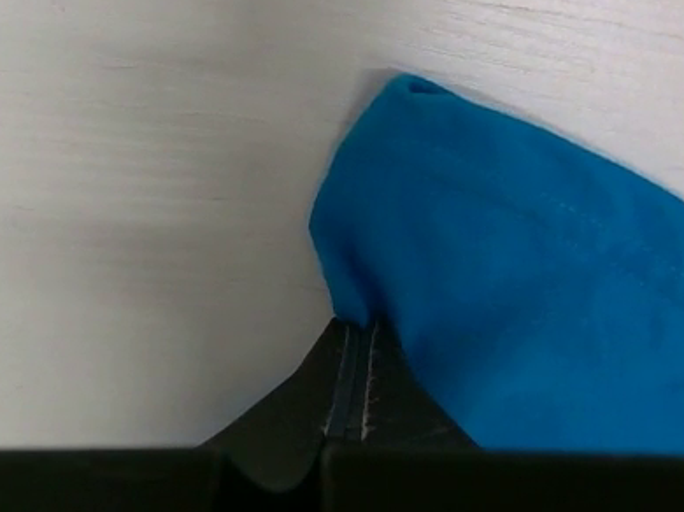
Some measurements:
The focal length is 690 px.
Which one is deeper in the image, the spot at pixel <586, 404> or the spot at pixel <288, 109>?
Answer:
The spot at pixel <586, 404>.
Looking at this photo, what's the depth of the spot at pixel <607, 312>? (in meters)
Answer:
0.146 meters.
How far is the spot at pixel <544, 283> away from the spot at pixel <586, 404>? (in meters)
Answer:
0.037 meters.
Please estimate how far the spot at pixel <379, 174> lies from the spot at pixel <607, 312>. (in meters)
Answer:
0.060 meters.
